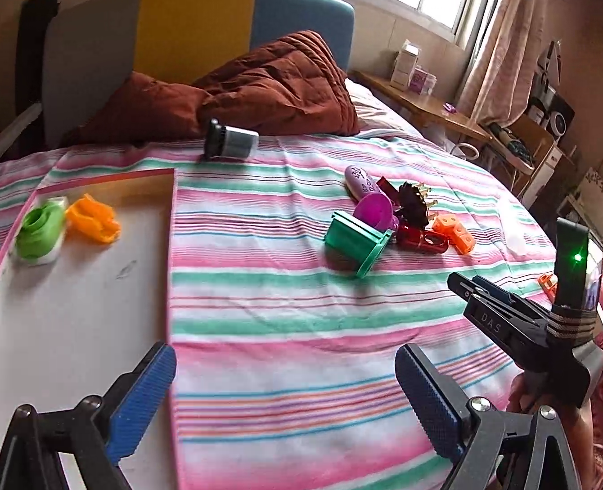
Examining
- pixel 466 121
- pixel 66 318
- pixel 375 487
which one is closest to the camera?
pixel 375 487

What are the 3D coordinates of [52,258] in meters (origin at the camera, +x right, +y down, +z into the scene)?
(-0.229, 0.007, 0.178)

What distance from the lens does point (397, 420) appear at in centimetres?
16.6

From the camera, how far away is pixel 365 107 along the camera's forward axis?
0.62 metres

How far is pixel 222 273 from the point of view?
22.6cm

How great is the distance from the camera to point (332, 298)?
0.24 meters

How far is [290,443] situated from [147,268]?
177 mm

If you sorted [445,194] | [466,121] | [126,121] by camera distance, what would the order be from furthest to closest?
[466,121]
[445,194]
[126,121]

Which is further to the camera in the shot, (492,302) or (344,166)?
(344,166)

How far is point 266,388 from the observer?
0.17 m

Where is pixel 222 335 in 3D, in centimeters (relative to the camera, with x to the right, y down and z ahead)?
(-5.7, 6.6, 18.8)

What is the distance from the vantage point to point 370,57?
1134mm

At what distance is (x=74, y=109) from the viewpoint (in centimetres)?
61.8

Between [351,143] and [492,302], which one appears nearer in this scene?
[492,302]

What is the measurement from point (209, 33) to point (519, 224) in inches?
38.84

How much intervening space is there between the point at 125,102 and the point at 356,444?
468mm

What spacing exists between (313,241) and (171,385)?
18.8cm

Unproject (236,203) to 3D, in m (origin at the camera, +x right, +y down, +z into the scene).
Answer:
(-0.072, -0.046, 0.297)

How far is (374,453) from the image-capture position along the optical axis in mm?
145

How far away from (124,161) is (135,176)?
0.363ft

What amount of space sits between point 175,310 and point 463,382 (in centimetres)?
25.8

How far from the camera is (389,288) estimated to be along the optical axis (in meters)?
0.26

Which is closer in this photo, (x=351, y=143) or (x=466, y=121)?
(x=351, y=143)
